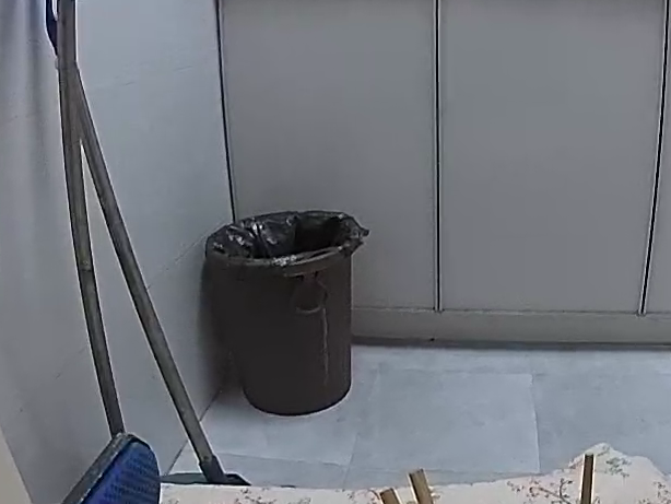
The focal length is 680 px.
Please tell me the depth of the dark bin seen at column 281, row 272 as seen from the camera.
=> Estimated at 40.2 in.
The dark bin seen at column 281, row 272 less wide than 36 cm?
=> yep
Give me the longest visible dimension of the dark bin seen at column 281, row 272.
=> Maybe 14.3 in.
